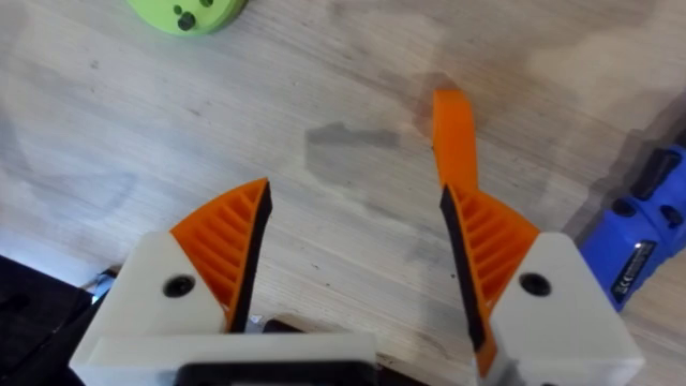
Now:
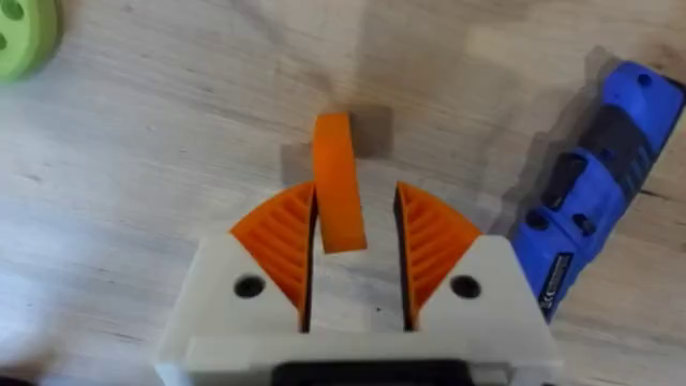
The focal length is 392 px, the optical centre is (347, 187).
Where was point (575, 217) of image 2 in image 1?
[662, 208]
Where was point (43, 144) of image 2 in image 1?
[210, 86]
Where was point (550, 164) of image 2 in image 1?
[641, 162]
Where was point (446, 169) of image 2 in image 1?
[540, 153]
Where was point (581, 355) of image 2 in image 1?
[646, 364]
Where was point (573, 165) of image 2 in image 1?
[667, 160]
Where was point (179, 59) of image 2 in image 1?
[331, 29]
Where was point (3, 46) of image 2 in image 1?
[210, 3]
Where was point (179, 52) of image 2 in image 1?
[332, 23]
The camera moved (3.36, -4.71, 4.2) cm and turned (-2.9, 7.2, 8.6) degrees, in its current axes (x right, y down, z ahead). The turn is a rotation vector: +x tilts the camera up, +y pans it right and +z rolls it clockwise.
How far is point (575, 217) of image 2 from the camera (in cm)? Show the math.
Match in image 1: (662, 208)
Lens distortion: small
Corrected for the turn = (662, 208) rotated by (2.9, -7.2, -8.6) degrees = (587, 147)
Parallax in y = 147 - 217 = -70 px
Pixels from centre = 147 - 187 = -40 px
Depth = (focal length × move down - pixels from centre × move ahead) / parallax = (392 × (-4.71) - (-40) × 4.2) / (-70) = (-1846.32 - (-168)) / (-70) = -1678.32 / (-70) = 24.0 cm
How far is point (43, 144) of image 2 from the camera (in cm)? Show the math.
Match in image 1: (210, 86)
Lens distortion: small
Corrected for the turn = (210, 86) rotated by (2.9, -7.2, -8.6) degrees = (133, 85)
Parallax in x = 133 - 43 = 90 px
Pixels from centre = 133 - 347 = -214 px
Depth = (focal length × move right - pixels from centre × move ahead) / parallax = (392 × 3.36 - (-214) × 4.2) / 90 = (1317.12 - (-898.8)) / 90 = 2215.92 / 90 = 24.6 cm
